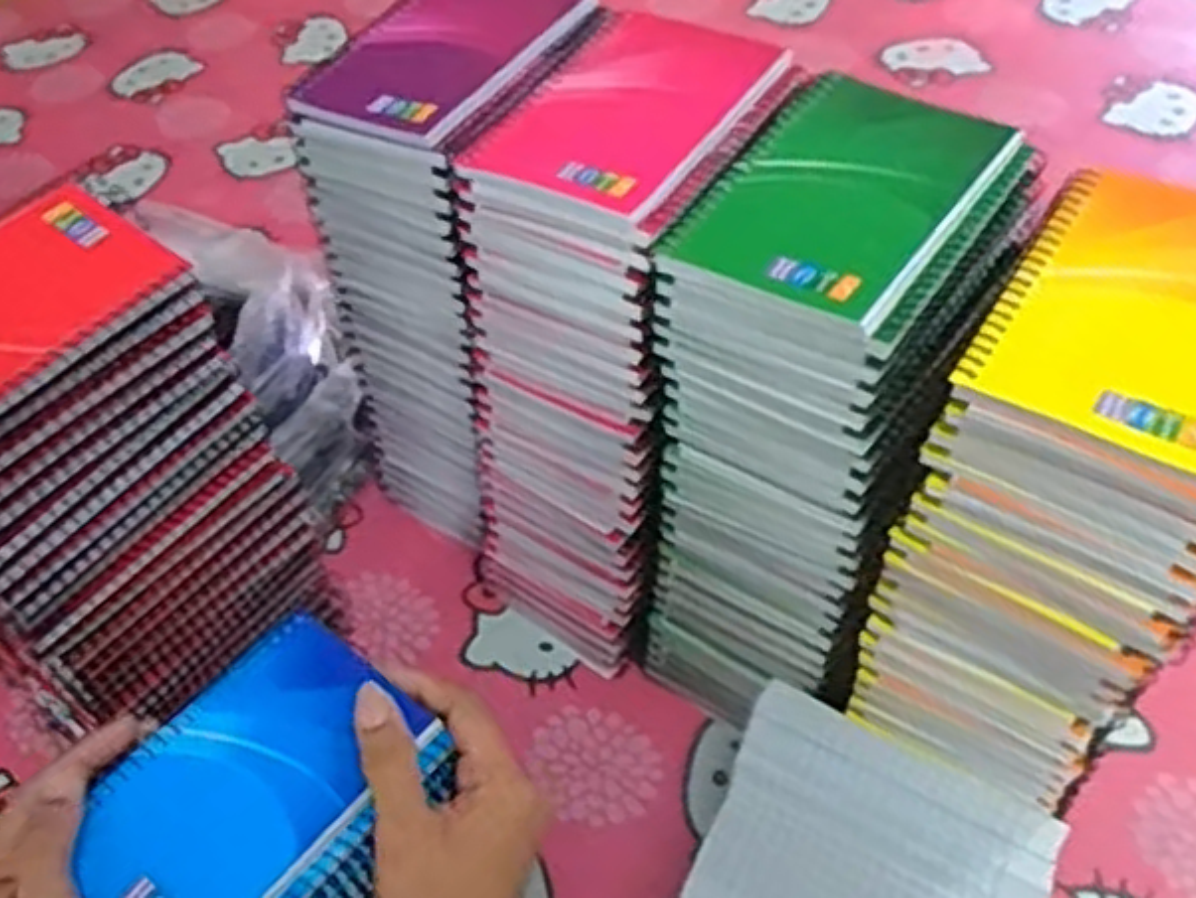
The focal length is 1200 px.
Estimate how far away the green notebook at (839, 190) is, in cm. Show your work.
Opposite edges: (658, 256), (1021, 141)
Physical span ≈ 14.1 cm
Span in pixels = sqrt((1021 - 658)^2 + (256 - 141)^2) = 381 px
Distance = focal length * physical span / span in pixels = 1200 * 14.1 / 381 = 44.4 cm
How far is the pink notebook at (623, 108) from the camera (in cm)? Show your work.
Opposite edges: (457, 169), (791, 57)
Physical span ≈ 14.4 cm
Span in pixels = sqrt((791 - 457)^2 + (169 - 57)^2) = 352 px
Distance = focal length * physical span / span in pixels = 1200 * 14.4 / 352 = 49.1 cm
